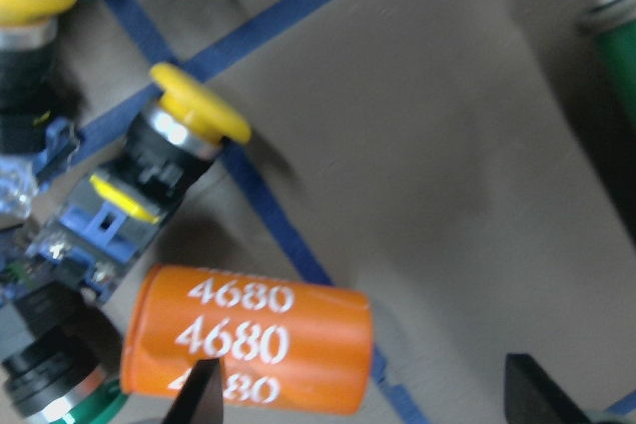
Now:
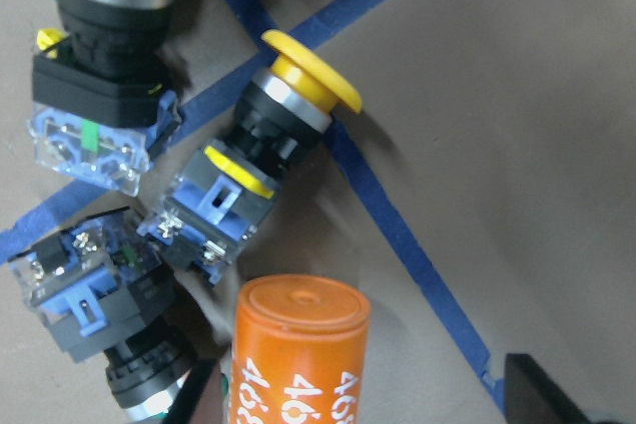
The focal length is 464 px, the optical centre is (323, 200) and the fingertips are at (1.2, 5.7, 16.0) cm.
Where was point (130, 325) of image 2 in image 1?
[20, 338]
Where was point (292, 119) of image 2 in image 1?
[177, 150]
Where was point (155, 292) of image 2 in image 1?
[48, 306]
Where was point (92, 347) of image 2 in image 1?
out of view
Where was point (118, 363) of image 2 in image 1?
[14, 375]
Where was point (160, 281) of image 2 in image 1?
[54, 296]
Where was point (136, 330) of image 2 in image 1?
[26, 343]
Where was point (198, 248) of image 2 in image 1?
[87, 268]
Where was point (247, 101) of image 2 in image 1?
[134, 132]
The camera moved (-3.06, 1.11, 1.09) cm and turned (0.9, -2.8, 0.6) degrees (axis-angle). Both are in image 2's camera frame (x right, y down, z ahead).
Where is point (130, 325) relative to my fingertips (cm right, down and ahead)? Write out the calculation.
Same point in image 1: (20, 338)
Lens distortion: small
With the camera's turn undone = (20, 338) rotated by (-0.9, 2.8, -0.6) degrees = (51, 345)
Parallax in x = 51 − 130 = -79 px
Pixels from centre = 51 − 323 = -272 px
Depth = (focal length × move right − pixels from centre × move ahead) / parallax = (464 × (-3.06) − (-272) × 1.09) / (-79) = (-1419.84 − (-296.48)) / (-79) = -1123.36 / (-79) = 14.2 cm
Right of the camera = (x − centre x) × depth / focal length = (130 − 323) × 14.2 / 464 = -5.9 cm
Down from the camera = (y − centre y) × depth / focal length = (325 − 200) × 14.2 / 464 = 3.8 cm
Offset = (right, down, depth) − fingertips = (-5.9, 3.8, 14.2) − (1.2, 5.7, 16.0) = (-7.1, -1.9, -1.8) cm
Is that point where the fingertips would close? no
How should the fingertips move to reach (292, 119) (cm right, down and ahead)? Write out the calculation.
Same point in image 1: (177, 150)
Lens distortion: small
With the camera's turn undone = (177, 150) rotated by (-0.9, 2.8, -0.6) degrees = (201, 159)
Parallax in x = 201 − 292 = -91 px
Pixels from centre = 201 − 323 = -122 px
Depth = (focal length × move right − pixels from centre × move ahead) / parallax = (464 × (-3.06) − (-122) × 1.09) / (-91) = (-1419.84 − (-132.98)) / (-91) = -1286.86 / (-91) = 14.1 cm
Right of the camera = (x − centre x) × depth / focal length = (292 − 323) × 14.1 / 464 = -0.9 cm
Down from the camera = (y − centre y) × depth / focal length = (119 − 200) × 14.1 / 464 = -2.5 cm
Offset = (right, down, depth) − fingertips = (-0.9, -2.5, 14.1) − (1.2, 5.7, 16.0) = (-2.1, -8.2, -1.9) cm
Is that point where the fingertips would close? no
